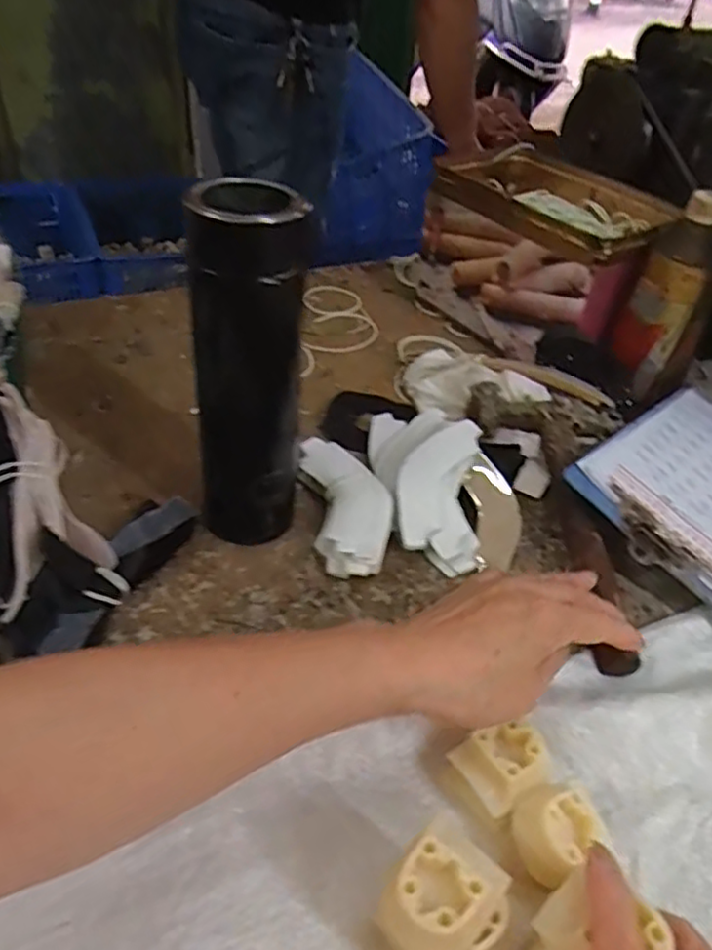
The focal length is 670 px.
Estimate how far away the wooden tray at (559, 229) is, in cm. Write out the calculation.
Edges: (435, 161), (647, 244)
Physical size ≈ 22.7 cm
Apparent size = √((647 − 435)² + (244 − 161)²) = 228 px
Distance = focal length × physical size / apparent size = 670 × 22.7 / 228 = 66.7 cm
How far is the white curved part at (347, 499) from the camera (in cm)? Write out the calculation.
Edges: (315, 437), (348, 578)
Physical size ≈ 10.4 cm
Apparent size = √((348 − 315)² + (578 − 437)²) = 145 px
Distance = focal length × physical size / apparent size = 670 × 10.4 / 145 = 48.1 cm
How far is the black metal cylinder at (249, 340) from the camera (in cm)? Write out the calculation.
Edges: (242, 177), (267, 543)
Physical size ≈ 22.4 cm
Apparent size = √((267 − 242)² + (543 − 177)²) = 367 px
Distance = focal length × physical size / apparent size = 670 × 22.4 / 367 = 40.9 cm
